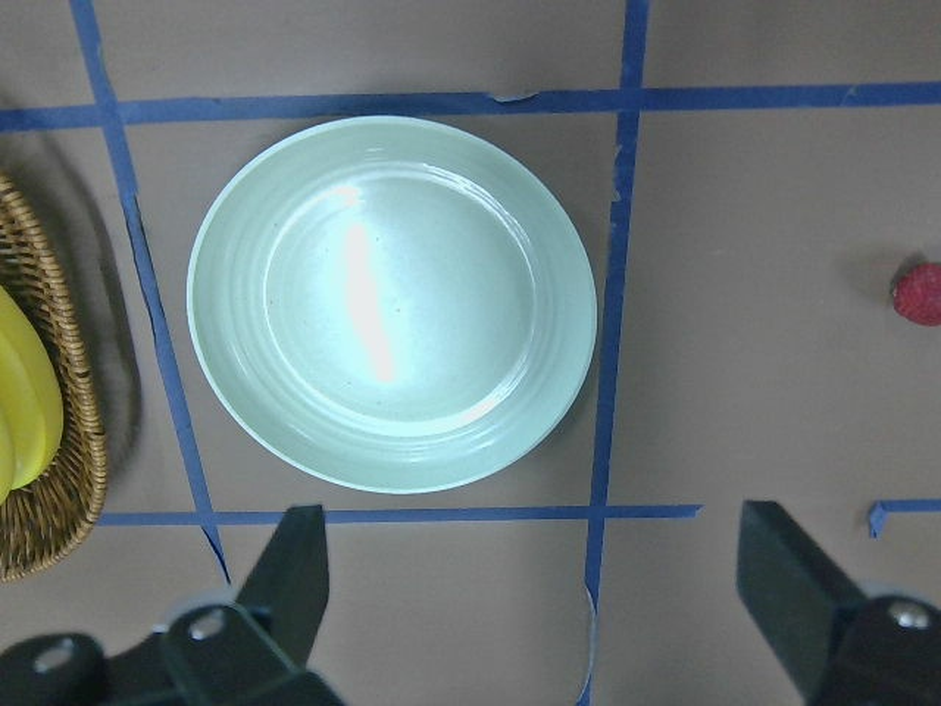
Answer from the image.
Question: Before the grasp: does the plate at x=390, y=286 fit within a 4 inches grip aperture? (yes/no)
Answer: No.

